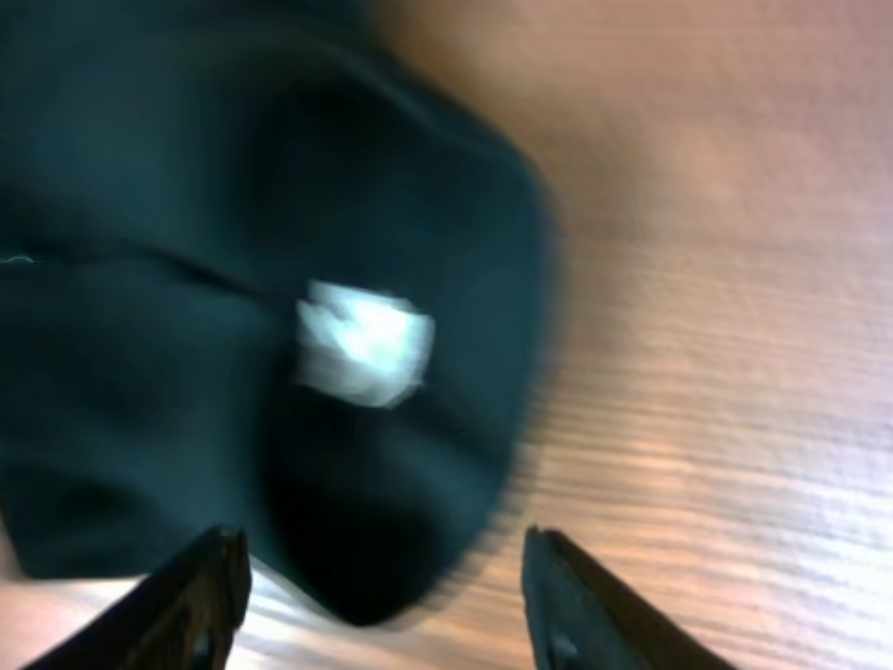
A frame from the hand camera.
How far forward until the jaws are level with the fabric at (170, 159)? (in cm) 13.0
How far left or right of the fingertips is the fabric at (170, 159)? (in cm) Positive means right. -7.1
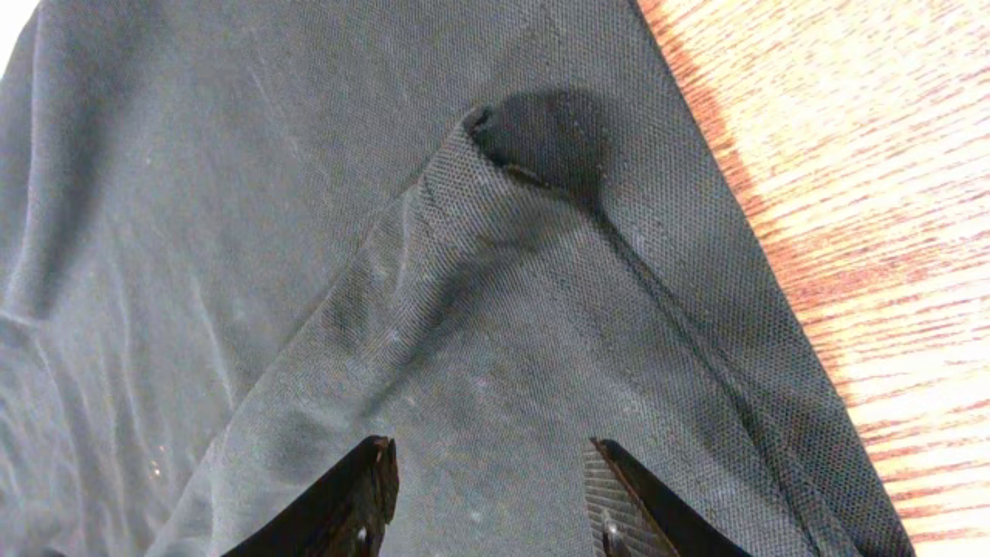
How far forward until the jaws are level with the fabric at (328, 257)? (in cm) 7.2
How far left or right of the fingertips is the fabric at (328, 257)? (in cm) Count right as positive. -5.1
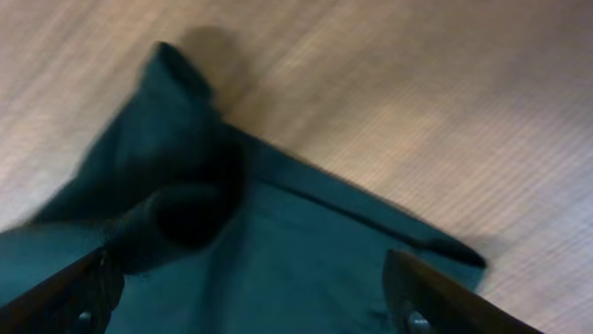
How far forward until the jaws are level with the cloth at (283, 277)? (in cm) 7.9
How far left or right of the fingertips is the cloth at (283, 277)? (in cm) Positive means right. 1.7
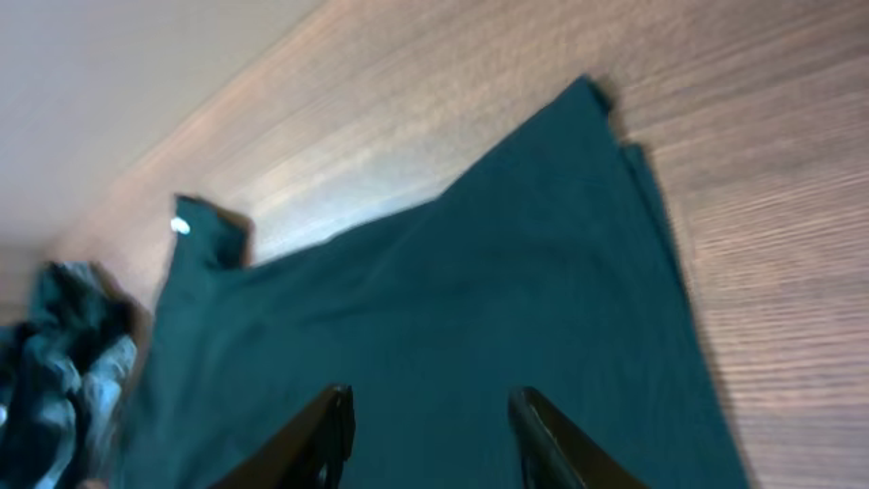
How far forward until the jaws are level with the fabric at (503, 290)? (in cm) 16.3
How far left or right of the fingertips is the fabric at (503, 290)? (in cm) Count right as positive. 4.3
